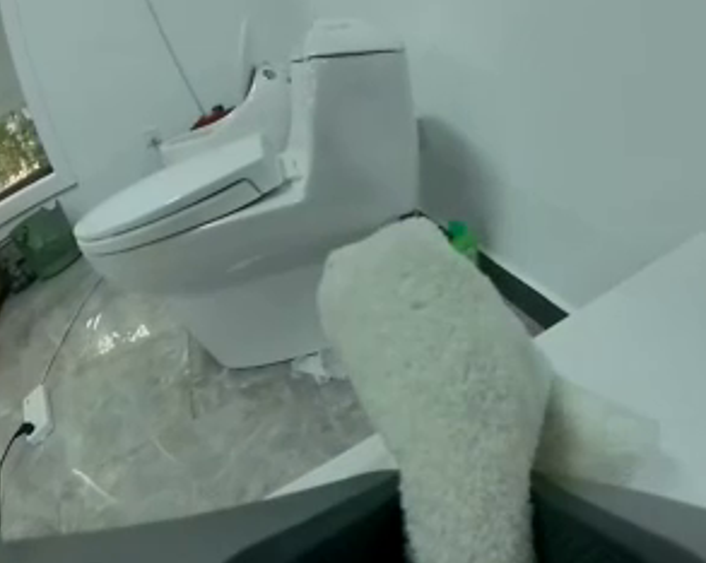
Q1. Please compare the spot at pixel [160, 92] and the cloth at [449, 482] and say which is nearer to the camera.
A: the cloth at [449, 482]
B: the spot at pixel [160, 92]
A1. A

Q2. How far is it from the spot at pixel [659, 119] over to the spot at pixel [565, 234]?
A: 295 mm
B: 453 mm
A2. A

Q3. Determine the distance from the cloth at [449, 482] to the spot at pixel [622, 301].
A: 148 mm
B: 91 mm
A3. A

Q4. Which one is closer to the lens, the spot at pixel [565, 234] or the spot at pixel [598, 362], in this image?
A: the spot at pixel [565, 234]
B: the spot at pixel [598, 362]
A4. B

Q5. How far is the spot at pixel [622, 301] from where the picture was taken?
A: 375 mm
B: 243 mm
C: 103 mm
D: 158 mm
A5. D

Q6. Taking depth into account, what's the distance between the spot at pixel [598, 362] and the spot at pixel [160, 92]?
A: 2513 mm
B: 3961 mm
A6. A

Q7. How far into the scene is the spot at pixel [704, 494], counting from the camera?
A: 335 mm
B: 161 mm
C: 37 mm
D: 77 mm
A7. D

